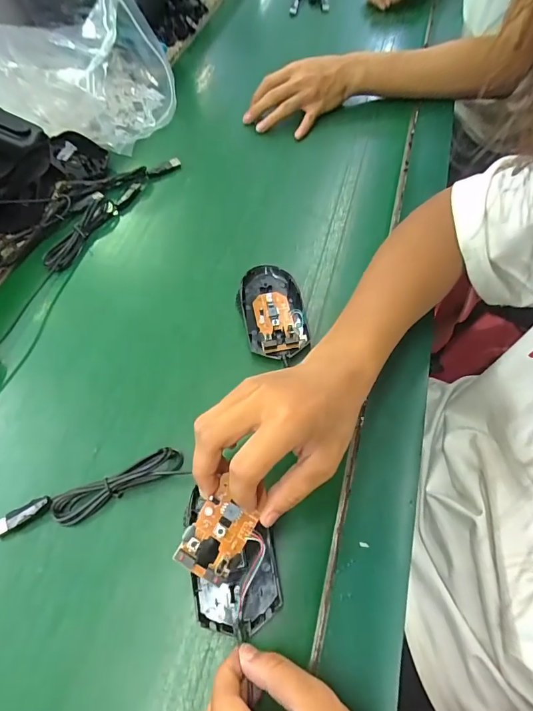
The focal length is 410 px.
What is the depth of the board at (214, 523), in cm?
26.4
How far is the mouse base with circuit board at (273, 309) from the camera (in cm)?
41.7
